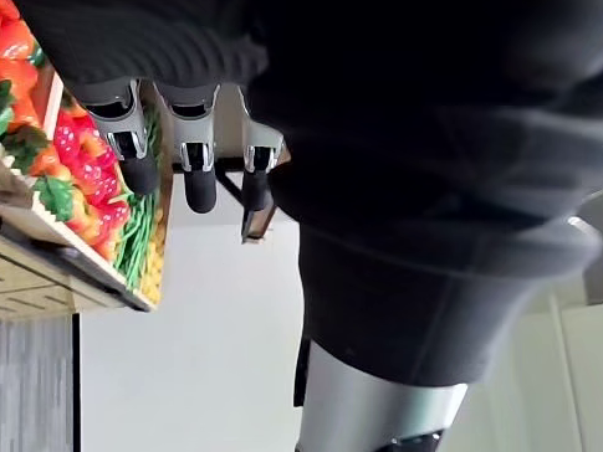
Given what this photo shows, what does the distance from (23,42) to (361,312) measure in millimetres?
430

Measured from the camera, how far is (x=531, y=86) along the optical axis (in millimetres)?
55

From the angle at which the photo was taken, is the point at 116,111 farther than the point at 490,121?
Yes

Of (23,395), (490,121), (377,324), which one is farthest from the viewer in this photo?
(23,395)

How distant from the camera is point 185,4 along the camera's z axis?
66mm

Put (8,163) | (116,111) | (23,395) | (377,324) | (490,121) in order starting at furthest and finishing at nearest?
1. (23,395)
2. (8,163)
3. (116,111)
4. (377,324)
5. (490,121)

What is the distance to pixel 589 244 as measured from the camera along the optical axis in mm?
77

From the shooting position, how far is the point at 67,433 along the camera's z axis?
5.660 feet

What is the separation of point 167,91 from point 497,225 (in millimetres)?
102

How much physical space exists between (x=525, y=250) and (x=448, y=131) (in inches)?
1.07

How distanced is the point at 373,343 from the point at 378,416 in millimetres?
31

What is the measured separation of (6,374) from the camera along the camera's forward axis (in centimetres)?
128.7

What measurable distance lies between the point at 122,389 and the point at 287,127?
7.952ft

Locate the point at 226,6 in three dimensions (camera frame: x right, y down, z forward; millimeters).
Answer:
(-13, -36, 65)

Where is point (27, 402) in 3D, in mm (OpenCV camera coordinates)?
(-1120, 723, 1404)

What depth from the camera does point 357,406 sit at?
10.0 cm

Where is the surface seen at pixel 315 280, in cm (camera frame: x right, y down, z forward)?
(0.3, 1.3, 8.5)

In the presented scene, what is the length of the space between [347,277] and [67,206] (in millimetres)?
521

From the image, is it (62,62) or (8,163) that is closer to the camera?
(62,62)

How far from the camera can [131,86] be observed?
10.5 centimetres

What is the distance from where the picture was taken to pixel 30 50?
1.214 feet

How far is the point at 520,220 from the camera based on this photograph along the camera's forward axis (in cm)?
6.8
